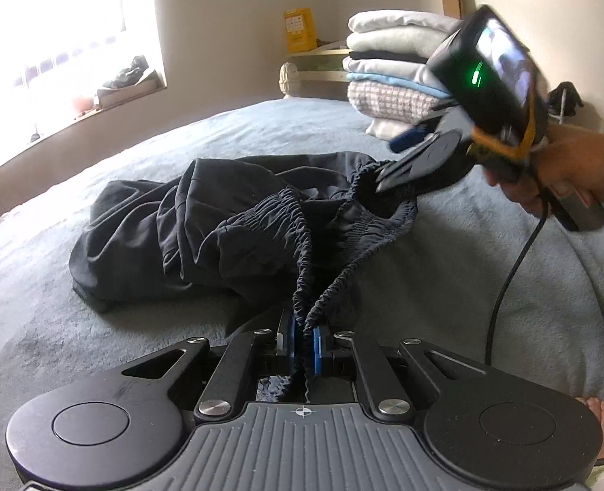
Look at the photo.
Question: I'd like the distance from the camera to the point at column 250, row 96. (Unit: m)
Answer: 1.454 meters

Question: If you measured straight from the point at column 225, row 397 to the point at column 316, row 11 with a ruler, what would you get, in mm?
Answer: 1923 millimeters

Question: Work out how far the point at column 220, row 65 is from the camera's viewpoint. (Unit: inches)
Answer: 50.9 inches

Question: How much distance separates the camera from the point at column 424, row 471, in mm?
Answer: 39 millimeters

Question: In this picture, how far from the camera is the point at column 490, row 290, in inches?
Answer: 7.6 inches

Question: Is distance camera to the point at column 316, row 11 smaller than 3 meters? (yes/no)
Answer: Yes

